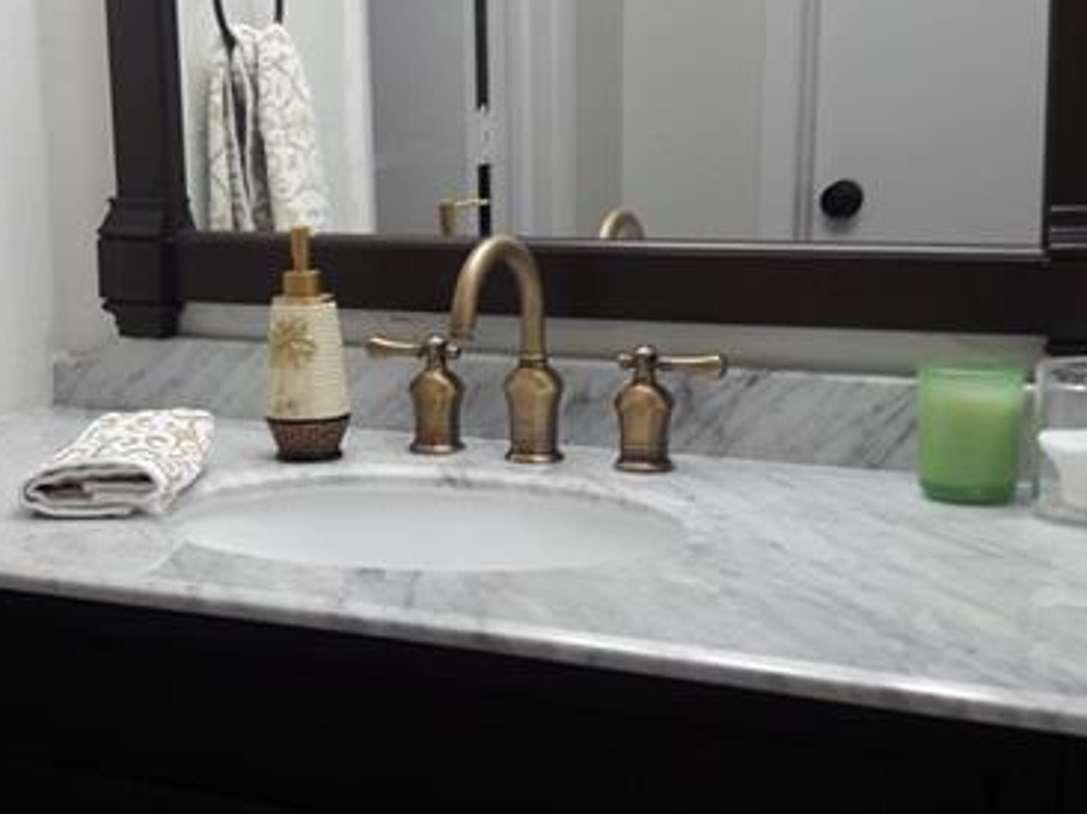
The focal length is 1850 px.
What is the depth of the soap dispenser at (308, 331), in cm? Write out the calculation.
Endpoints: (306, 229), (305, 463)
Real size ≈ 21.3 cm
Size in the image = √((306 − 305)² + (463 − 229)²) = 234 px
Distance = focal length × real size / size in the image = 1850 × 21.3 / 234 = 168.4 cm
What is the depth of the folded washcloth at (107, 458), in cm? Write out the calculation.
Endpoints: (25, 480), (204, 472)
Real size ≈ 15.4 cm
Size in the image = √((204 − 25)² + (480 − 472)²) = 179 px
Distance = focal length × real size / size in the image = 1850 × 15.4 / 179 = 159.2 cm
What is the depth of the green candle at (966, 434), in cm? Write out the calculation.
Endpoints: (972, 361), (972, 507)
Real size ≈ 11.9 cm
Size in the image = 507 − 361 = 146 px
Distance = focal length × real size / size in the image = 1850 × 11.9 / 146 = 150.8 cm
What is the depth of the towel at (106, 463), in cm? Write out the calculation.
Endpoints: (27, 478), (207, 467)
Real size ≈ 15.5 cm
Size in the image = √((207 − 27)² + (478 − 467)²) = 180 px
Distance = focal length × real size / size in the image = 1850 × 15.5 / 180 = 159.3 cm
